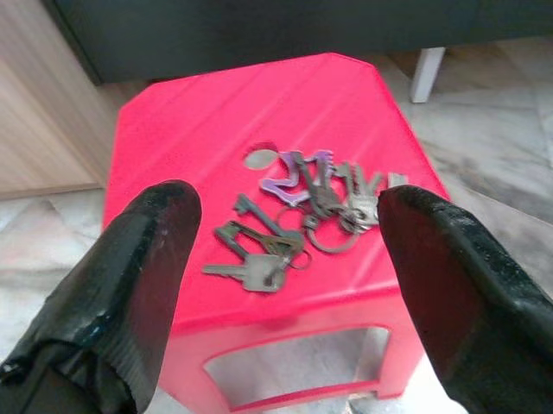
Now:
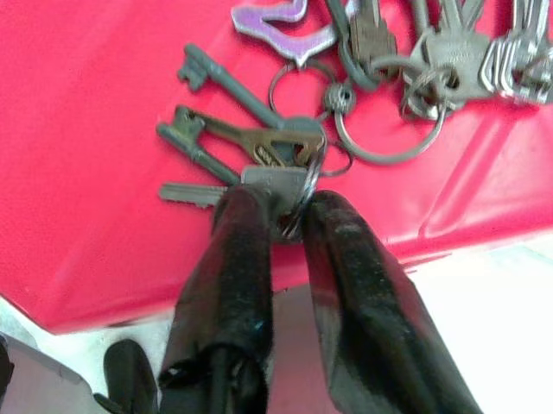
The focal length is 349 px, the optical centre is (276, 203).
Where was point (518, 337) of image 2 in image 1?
out of view
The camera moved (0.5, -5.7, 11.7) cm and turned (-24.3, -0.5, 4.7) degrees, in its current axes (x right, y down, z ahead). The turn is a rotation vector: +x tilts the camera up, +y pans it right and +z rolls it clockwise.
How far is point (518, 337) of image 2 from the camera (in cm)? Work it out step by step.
Match in image 1: out of view, so can't triangulate
Depth ~ 48.8 cm
